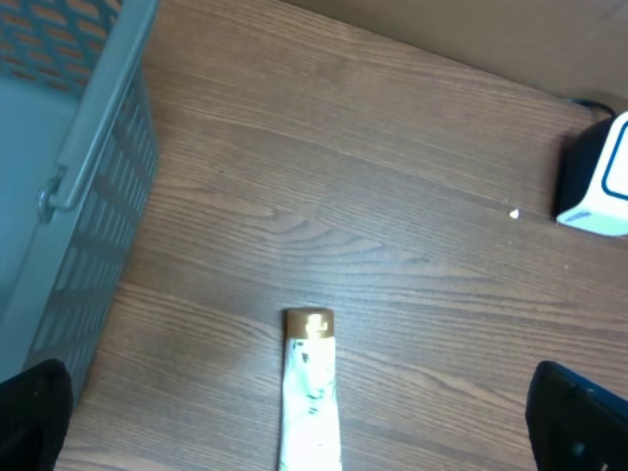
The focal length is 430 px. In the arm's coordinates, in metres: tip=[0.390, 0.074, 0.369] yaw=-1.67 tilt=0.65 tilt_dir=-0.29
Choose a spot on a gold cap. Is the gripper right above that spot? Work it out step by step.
Gold cap: pixel (308, 319)
Going straight down, the gripper lands at: (243, 326)
Error right in the image ≈ 0.062 m
Error up in the image ≈ 0.008 m
Image right, in the arm's axes = (cos(yaw), sin(yaw)) = (cos(-1.67), sin(-1.67)) = (-0.099, -0.995)
Image up, in the arm's axes = (-sin(yaw), cos(yaw)) = (0.995, -0.099)
Move = error right × image right + error up × image up = 0.062 × (-0.099, -0.995) + 0.008 × (0.995, -0.099) = (0.002, -0.062) m
New position = tip + move = (0.390, 0.074) + (0.002, -0.062) = (0.392, 0.012) m
Length of the move = √(0.002² + (-0.062)²) = 0.062 m
Lined up (within 0.02 m)? 0.062 ≥ 0.02, so no
